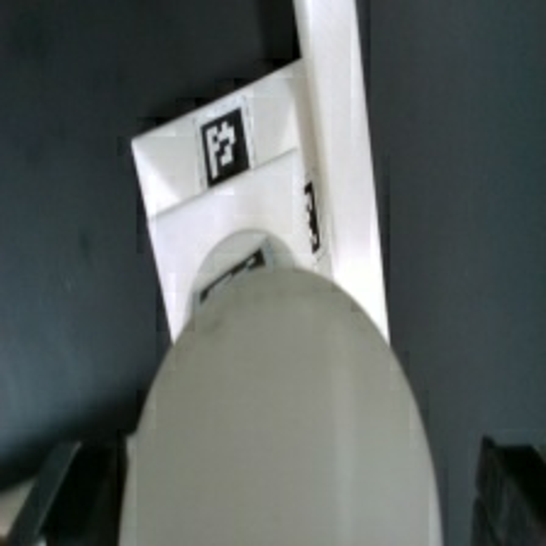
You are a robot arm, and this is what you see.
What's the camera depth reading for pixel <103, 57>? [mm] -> 183
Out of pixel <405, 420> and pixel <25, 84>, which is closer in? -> pixel <405, 420>
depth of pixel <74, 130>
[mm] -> 186
